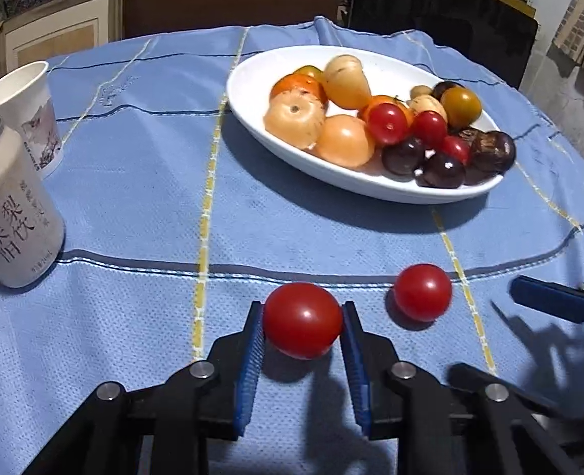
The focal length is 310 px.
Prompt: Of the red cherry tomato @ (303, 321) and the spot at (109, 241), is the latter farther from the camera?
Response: yep

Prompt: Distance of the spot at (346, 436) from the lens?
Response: 11.9 centimetres

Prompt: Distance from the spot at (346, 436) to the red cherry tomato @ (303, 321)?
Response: 6.6 centimetres

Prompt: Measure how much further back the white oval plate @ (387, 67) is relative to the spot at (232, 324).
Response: 17.7 centimetres

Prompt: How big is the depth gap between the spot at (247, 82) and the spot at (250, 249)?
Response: 7.7 centimetres

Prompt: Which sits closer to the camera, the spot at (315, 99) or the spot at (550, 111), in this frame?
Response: the spot at (315, 99)

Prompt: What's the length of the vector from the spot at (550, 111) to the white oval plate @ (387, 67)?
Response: 150.0 centimetres

